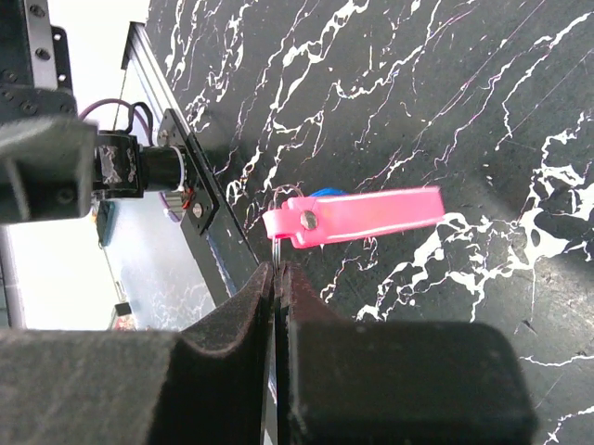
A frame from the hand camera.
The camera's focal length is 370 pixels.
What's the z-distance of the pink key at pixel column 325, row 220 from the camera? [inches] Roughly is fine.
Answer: 6
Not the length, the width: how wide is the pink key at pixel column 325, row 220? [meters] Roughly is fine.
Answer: 0.02
